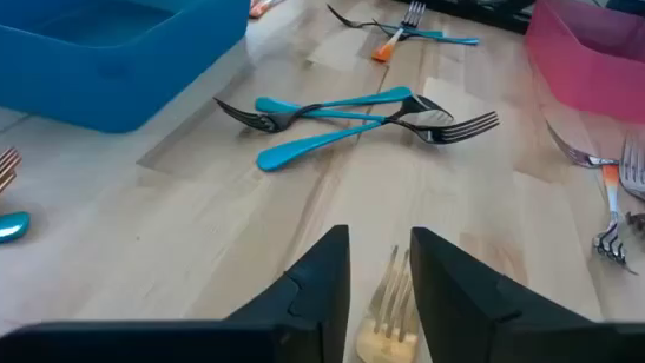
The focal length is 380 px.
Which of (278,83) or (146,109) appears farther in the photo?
(278,83)

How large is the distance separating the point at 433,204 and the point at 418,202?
1.2 centimetres

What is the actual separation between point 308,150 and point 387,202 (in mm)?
70

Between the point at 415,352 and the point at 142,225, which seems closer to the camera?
the point at 415,352

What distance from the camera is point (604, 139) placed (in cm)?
38.1

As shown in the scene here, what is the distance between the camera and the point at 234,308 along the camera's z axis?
193 millimetres

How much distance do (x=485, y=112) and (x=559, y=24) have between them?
199 millimetres

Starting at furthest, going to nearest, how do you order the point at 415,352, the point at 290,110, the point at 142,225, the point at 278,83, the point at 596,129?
the point at 596,129
the point at 278,83
the point at 290,110
the point at 142,225
the point at 415,352

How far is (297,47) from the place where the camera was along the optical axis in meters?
0.440

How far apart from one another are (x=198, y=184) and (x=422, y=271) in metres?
0.194

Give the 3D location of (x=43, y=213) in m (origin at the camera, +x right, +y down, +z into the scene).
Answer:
(-0.155, 0.018, 0.221)

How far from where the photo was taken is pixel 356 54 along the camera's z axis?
450 mm

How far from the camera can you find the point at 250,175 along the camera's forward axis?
0.876 ft

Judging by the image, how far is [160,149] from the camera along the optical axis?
275mm

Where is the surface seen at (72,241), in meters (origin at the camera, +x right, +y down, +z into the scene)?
(-0.132, 0.031, 0.210)

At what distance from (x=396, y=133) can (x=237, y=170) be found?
0.143m

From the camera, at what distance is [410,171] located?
0.967ft

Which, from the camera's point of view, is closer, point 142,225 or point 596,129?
point 142,225

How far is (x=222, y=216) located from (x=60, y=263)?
0.270ft

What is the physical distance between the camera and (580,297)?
0.732ft

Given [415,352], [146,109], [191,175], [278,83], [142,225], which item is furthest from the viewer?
[278,83]

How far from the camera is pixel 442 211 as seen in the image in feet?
0.868

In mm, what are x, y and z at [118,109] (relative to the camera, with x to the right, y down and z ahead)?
(-137, -49, 264)
